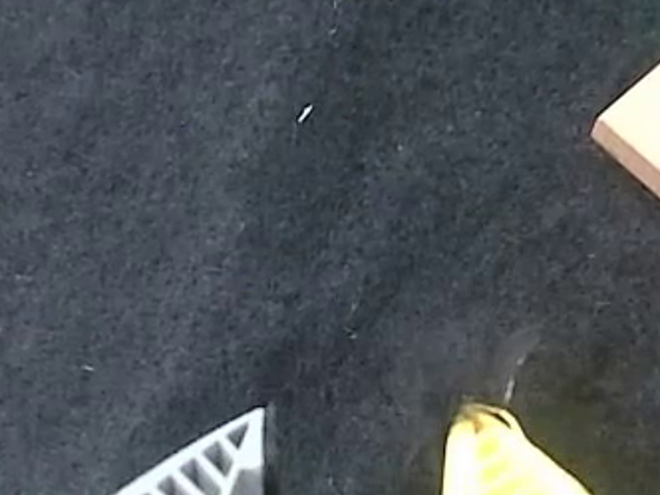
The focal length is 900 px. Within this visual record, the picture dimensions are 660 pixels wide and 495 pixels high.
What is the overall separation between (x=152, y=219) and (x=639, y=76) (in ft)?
0.296

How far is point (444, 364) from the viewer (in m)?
0.151

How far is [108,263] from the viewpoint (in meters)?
0.162

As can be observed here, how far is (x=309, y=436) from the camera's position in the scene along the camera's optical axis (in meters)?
0.149

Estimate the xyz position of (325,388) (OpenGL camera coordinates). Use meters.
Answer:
(-0.001, -0.024, -0.152)

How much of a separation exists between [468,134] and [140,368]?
0.071 meters

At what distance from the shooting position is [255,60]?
0.171 m

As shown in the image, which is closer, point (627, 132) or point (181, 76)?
point (627, 132)

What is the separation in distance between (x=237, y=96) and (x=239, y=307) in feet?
0.132

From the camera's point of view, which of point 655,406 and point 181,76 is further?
point 181,76

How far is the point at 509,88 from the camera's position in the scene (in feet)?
0.538

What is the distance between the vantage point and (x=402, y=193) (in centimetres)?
16.0

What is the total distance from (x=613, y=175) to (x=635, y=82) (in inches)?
0.71

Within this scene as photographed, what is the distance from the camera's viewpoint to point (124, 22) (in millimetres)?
177

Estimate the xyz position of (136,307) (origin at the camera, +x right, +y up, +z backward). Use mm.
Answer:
(-34, -11, -160)

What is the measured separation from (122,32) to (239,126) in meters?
0.031

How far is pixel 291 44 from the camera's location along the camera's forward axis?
0.172 metres

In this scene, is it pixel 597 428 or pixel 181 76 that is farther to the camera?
pixel 181 76

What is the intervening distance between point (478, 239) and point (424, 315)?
16 mm

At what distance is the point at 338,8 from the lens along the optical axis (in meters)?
0.173

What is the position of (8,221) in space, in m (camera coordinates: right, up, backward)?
(-0.059, 0.005, -0.167)
